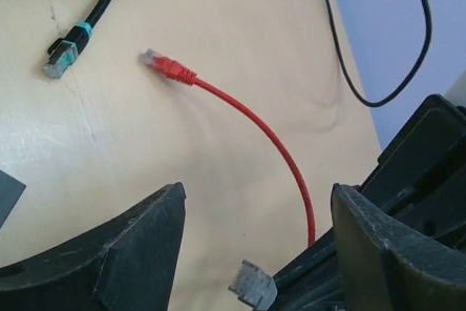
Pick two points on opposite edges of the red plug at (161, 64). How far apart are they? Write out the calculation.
Physical size ≈ 4.5 cm
Edge pixels: (142, 54), (194, 81)
Size in the image = √((194 − 142)² + (81 − 54)²) = 59 px
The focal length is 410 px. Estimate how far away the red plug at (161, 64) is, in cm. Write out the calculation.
Depth = focal length × physical size / size in the image = 410 × 4.5 / 59 = 31.3 cm
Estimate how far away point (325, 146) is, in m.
0.568
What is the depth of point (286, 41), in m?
0.543
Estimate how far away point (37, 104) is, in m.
0.239
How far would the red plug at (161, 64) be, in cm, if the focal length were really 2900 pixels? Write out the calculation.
Depth = focal length × physical size / size in the image = 2900 × 4.5 / 59 = 221.2 cm
